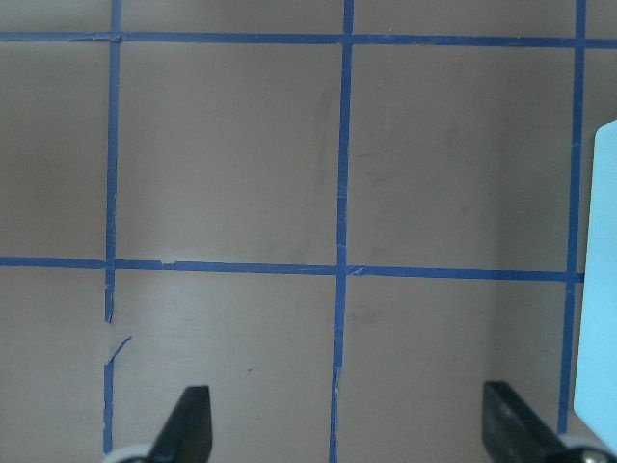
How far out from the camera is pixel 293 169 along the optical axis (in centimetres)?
46.6

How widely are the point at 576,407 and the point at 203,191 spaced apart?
1.483 ft

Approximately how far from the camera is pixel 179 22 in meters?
0.463

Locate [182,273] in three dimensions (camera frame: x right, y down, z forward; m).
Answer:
(-0.140, 0.048, 0.473)

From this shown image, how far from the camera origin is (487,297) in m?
0.467

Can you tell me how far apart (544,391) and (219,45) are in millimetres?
497

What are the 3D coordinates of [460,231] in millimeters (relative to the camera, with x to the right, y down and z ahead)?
(152, 3, 465)

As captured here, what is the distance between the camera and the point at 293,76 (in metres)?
0.462

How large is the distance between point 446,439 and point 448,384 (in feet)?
0.196

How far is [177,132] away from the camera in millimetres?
467

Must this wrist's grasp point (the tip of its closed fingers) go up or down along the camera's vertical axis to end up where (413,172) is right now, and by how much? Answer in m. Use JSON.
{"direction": "up", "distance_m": 0.119}

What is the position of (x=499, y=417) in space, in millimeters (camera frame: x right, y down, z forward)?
(55, 56, 132)

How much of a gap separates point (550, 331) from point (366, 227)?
0.728ft

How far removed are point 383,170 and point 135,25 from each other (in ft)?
0.983

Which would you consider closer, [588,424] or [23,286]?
[588,424]

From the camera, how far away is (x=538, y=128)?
18.04 inches

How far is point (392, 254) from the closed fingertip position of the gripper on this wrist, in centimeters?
31.8

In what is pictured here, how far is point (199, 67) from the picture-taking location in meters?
0.464

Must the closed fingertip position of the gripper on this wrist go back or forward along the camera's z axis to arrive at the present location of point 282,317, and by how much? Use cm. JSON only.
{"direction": "forward", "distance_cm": 31.3}

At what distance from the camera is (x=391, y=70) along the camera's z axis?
0.460m

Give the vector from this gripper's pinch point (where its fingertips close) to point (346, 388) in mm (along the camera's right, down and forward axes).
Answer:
(23, 110, 314)

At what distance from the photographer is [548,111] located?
0.457 meters

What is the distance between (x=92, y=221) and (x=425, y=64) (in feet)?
1.268
